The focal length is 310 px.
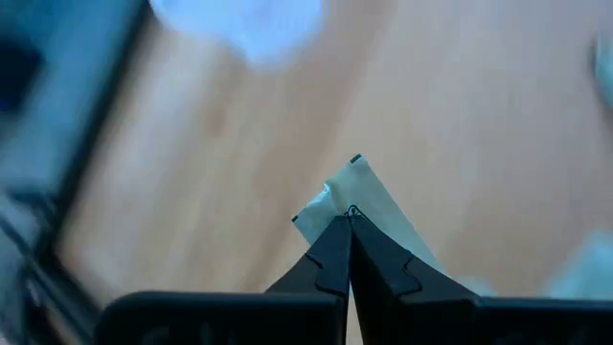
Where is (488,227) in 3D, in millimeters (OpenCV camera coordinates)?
(101, 29, 172)

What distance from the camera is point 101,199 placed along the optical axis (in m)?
0.31

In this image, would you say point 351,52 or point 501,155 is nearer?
point 501,155

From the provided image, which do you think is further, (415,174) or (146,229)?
(146,229)

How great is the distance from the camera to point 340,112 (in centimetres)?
22.1

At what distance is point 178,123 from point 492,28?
0.26m

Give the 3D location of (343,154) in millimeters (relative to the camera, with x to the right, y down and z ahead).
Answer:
(24, -14, 214)

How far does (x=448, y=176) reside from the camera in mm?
185

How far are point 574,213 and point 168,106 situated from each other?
1.036 feet

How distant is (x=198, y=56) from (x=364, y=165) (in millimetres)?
247

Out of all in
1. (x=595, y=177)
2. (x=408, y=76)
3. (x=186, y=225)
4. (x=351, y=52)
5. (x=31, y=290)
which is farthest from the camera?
(x=31, y=290)

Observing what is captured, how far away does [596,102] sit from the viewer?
6.42 inches

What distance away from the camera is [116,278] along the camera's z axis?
27.9cm

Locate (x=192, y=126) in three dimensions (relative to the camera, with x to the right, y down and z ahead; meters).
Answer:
(-0.103, -0.043, 0.275)

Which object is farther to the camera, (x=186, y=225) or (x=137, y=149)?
(x=137, y=149)

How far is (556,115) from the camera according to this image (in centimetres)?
16.9

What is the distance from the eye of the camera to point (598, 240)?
0.15 m

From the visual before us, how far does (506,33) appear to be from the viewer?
0.19m

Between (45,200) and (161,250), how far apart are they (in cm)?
15.8

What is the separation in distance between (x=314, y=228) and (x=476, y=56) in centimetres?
16.4

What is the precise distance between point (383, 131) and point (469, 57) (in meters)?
0.07

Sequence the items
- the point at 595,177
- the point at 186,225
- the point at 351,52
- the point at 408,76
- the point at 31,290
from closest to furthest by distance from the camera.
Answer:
the point at 595,177, the point at 408,76, the point at 351,52, the point at 186,225, the point at 31,290

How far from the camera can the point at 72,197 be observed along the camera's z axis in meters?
0.32
